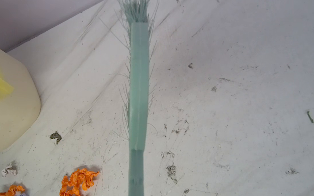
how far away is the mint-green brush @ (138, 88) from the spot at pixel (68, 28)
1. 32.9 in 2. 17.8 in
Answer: 2
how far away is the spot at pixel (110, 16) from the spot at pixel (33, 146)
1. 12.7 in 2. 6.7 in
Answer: 1
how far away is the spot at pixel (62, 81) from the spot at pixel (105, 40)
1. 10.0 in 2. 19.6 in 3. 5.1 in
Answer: 3
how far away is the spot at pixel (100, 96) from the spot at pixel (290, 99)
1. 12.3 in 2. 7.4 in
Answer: 1
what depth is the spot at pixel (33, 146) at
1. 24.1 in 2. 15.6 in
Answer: 2
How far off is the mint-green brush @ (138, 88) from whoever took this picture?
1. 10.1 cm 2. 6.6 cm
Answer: 1
